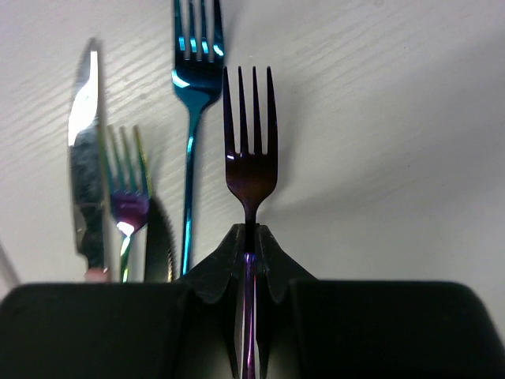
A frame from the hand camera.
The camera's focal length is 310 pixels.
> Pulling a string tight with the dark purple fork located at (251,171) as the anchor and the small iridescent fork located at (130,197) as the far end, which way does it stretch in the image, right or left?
left
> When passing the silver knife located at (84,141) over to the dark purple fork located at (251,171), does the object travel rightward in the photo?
yes
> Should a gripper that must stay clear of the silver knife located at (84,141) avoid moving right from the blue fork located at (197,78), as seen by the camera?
no
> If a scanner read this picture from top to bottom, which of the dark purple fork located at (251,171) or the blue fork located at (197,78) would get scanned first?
the blue fork
